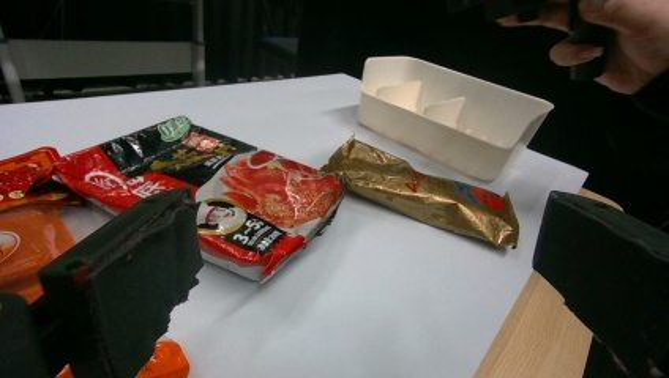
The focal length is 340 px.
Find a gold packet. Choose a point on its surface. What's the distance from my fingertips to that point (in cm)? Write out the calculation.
Where the fingertips would meet: pixel (363, 212), depth ≈ 11.4 cm
Gold packet: pixel (426, 196), depth ≈ 31.8 cm
Forward = object depth − fingertip depth = 31.8 − 11.4 = 20.4 cm
Right of the fingertips ≈ 7.6 cm
Down from the fingertips ≈ -0.1 cm
Distance = √(forward² + right² + down²) = √(20.4² + 7.6² + (-0.1)²) = 21.8 cm
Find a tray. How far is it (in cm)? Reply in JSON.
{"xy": [458, 118], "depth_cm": 52.7}
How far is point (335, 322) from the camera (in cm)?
21.5
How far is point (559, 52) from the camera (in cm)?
30.1
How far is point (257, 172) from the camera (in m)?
0.285
